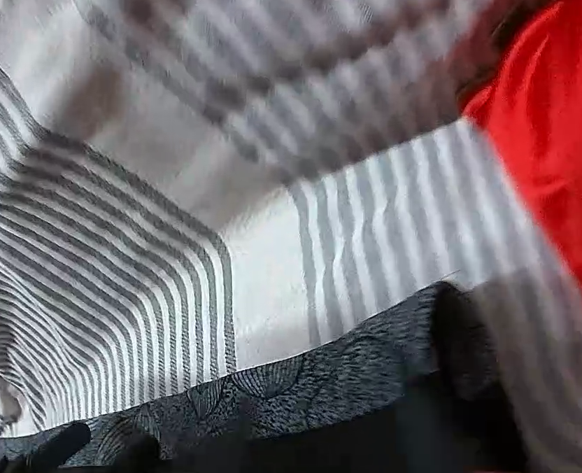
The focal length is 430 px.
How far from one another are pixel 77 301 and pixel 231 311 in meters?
0.130

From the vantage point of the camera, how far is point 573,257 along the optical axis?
14.9 cm

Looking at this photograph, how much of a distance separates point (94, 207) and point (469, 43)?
0.207 meters

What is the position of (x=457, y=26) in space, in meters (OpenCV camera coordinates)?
(0.064, -0.087, 0.150)

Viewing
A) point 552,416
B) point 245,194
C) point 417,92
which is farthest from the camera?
point 245,194

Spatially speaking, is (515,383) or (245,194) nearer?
(515,383)

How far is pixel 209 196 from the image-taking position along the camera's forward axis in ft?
0.787

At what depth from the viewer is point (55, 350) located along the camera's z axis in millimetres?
362

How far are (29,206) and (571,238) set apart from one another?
27.3 centimetres

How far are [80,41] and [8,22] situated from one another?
39 mm

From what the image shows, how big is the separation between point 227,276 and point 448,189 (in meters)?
0.145

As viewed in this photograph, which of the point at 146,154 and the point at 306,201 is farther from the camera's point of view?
the point at 306,201

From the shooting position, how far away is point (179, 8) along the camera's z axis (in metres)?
0.145

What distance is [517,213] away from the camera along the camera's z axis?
0.182 meters

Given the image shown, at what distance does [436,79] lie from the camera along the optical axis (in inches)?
6.98

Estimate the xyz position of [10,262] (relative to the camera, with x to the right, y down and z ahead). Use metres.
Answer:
(-0.199, 0.011, 0.259)

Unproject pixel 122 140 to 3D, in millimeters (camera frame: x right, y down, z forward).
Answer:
(-81, -47, 193)

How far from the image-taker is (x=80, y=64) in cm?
15.7

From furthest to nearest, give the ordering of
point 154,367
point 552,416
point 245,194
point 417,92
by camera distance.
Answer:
point 154,367 > point 245,194 > point 417,92 > point 552,416

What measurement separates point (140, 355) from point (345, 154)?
21.1cm

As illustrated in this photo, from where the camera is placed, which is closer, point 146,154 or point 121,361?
point 146,154

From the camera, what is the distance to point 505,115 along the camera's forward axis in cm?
16.5

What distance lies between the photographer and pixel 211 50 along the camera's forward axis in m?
0.160
